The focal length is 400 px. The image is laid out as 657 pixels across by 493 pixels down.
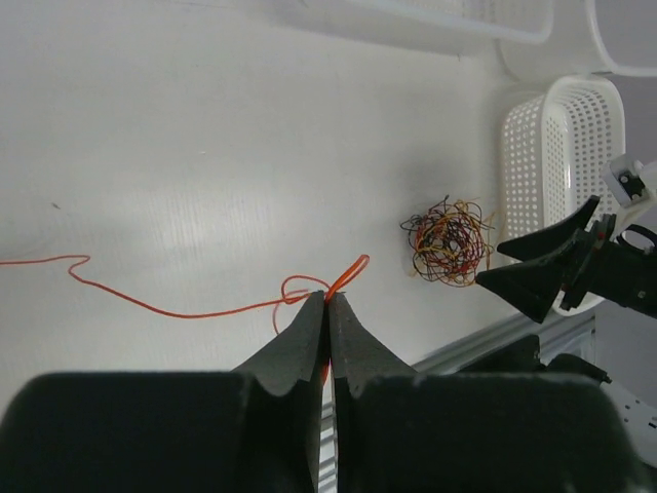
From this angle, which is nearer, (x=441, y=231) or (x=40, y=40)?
(x=40, y=40)

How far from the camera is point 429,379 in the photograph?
0.033m

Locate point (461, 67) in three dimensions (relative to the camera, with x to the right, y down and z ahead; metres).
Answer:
(0.187, -0.265, 0.571)

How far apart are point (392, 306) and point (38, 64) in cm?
44.6

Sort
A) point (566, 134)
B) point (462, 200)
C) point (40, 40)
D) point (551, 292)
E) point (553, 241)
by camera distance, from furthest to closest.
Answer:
point (566, 134) > point (462, 200) > point (553, 241) > point (551, 292) > point (40, 40)

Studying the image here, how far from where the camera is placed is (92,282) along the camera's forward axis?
13.94 inches

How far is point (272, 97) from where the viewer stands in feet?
1.402

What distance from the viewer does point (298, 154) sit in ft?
1.469

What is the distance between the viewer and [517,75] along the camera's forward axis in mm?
615

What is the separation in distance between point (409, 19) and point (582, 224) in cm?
28.9

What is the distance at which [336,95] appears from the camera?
18.39 inches

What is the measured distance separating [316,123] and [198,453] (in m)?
0.457

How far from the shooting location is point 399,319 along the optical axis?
1.795ft

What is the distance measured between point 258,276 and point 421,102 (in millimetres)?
319

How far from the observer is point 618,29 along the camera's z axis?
66.0 centimetres

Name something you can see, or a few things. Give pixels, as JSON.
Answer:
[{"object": "orange strand", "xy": [155, 309]}]

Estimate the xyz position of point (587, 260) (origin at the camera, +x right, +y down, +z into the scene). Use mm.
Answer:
(240, 7, 372)

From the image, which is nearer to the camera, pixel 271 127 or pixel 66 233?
pixel 66 233
